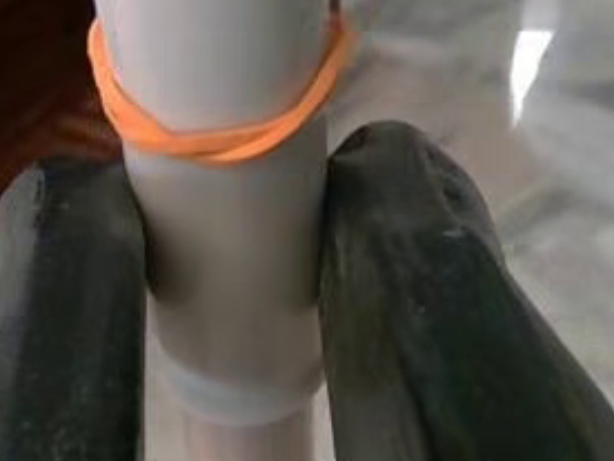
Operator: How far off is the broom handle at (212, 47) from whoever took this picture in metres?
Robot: 0.071 meters
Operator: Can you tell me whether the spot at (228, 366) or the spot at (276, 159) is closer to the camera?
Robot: The spot at (276, 159)
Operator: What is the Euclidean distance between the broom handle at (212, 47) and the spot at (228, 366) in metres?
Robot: 0.043 meters
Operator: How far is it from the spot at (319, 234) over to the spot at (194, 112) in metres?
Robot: 0.023 meters
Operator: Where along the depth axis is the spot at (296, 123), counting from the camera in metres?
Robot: 0.079 meters
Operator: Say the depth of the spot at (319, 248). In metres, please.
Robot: 0.095 meters
